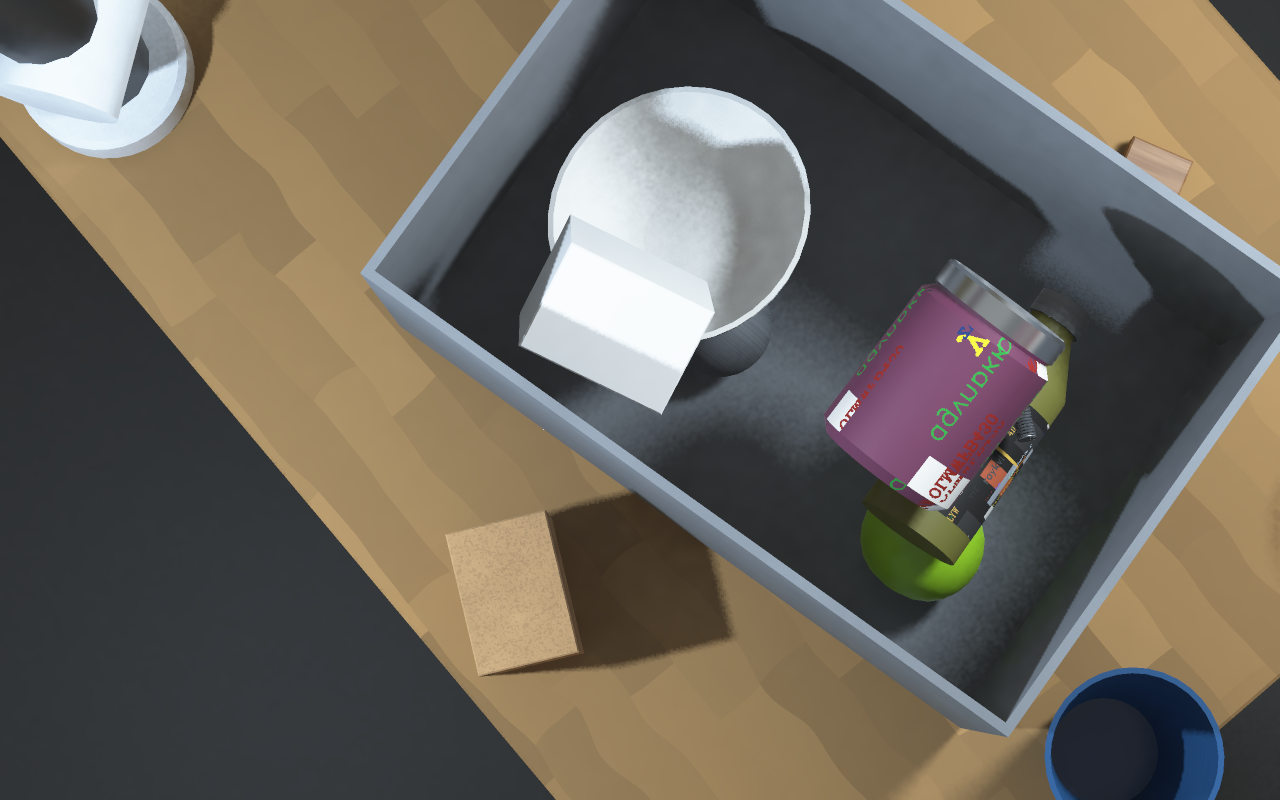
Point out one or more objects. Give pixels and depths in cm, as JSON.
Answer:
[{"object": "cup", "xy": [1134, 740], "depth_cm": 161.1}, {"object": "jar", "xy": [943, 387], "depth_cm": 142.4}]

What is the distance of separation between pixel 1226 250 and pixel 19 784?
1289 millimetres

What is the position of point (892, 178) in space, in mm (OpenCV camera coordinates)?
(140, -123, 1641)

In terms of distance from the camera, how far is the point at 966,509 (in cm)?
150.7

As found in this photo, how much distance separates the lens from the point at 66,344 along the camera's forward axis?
241.5 cm

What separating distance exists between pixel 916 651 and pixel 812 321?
0.190 m

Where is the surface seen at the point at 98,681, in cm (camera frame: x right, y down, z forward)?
(-43.8, 22.8, 239.0)

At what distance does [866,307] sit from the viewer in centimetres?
163.5

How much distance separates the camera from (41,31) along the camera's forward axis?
146.6 cm

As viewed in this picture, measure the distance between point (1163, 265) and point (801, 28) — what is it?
0.233 meters

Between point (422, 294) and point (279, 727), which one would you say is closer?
point (422, 294)

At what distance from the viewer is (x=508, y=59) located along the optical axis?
1651mm

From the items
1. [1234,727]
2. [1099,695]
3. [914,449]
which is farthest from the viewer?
[1234,727]

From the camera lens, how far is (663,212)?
5.241ft

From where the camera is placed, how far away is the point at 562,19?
1.440 meters

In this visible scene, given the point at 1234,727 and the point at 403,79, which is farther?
the point at 1234,727

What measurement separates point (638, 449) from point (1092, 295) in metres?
0.265

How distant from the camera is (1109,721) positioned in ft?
5.289
